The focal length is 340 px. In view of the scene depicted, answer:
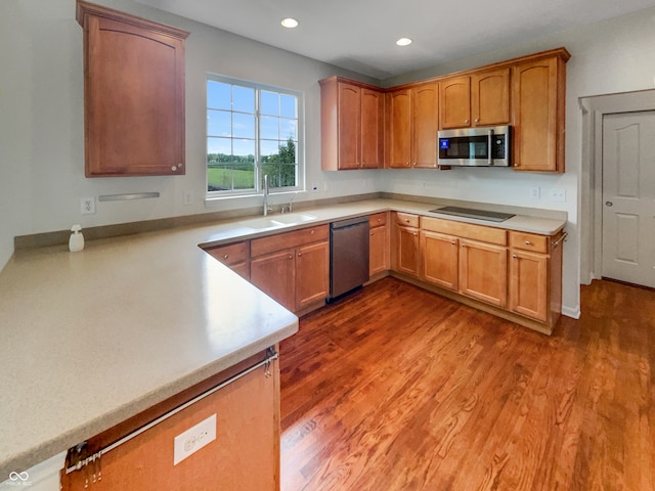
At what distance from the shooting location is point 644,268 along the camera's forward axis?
151 inches

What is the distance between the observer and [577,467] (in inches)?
62.7

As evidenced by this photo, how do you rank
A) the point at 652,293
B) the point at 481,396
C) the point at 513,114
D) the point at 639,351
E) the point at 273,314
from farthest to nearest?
1. the point at 652,293
2. the point at 513,114
3. the point at 639,351
4. the point at 481,396
5. the point at 273,314

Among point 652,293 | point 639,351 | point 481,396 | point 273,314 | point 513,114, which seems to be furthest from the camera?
point 652,293

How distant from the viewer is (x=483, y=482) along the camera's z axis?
1.54m

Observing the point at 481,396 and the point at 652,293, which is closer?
the point at 481,396

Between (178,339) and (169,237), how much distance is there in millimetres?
1634

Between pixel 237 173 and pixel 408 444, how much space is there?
2.64 metres

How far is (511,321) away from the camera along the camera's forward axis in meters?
3.10

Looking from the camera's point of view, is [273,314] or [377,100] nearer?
[273,314]

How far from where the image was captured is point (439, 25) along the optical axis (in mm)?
2832

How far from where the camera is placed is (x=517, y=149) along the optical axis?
10.1 feet

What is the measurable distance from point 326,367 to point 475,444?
104 cm

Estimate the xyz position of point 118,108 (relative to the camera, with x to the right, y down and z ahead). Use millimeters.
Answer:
(-1287, -840, 2066)

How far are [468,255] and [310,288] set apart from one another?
1.58 meters

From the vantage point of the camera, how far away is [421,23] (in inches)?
110

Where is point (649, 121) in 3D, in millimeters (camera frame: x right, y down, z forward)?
(3460, -1337, 3611)

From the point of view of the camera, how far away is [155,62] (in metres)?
2.19

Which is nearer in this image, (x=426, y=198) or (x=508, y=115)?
(x=508, y=115)

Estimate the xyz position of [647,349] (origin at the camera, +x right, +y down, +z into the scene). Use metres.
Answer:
(2.46, 0.80, 2.58)

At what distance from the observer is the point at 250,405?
101 centimetres

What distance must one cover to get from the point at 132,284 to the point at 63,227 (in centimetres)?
125

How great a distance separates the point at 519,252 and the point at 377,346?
148 cm
